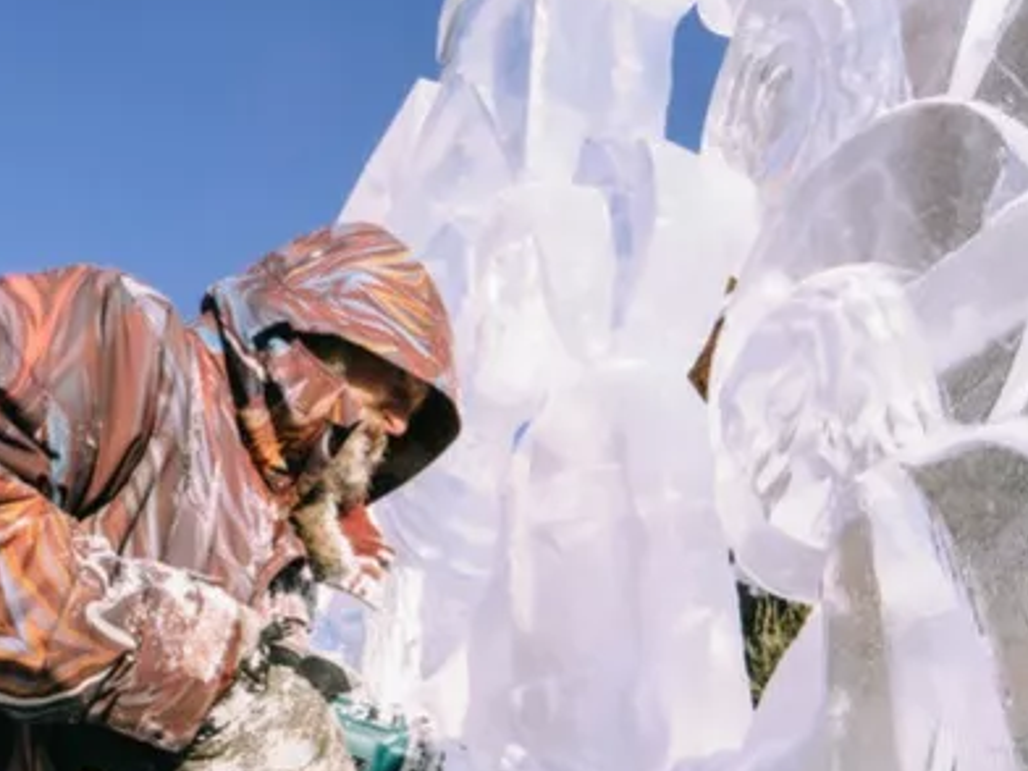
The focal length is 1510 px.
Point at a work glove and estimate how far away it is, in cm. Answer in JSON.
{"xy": [271, 743], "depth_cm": 117.2}
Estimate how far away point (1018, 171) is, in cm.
110.3
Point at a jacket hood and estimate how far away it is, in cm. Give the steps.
Location: (344, 310)
Edge pixels: (237, 274), (454, 436)
Size in pixels = sqrt((454 - 237)^2 + (436 - 274)^2) = 271 px
Physical size ≈ 25.8 cm
Depth = focal length * physical size / size in pixels = 1510 * 25.8 / 271 = 143.8 cm
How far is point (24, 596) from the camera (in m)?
1.054
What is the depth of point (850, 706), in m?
1.134
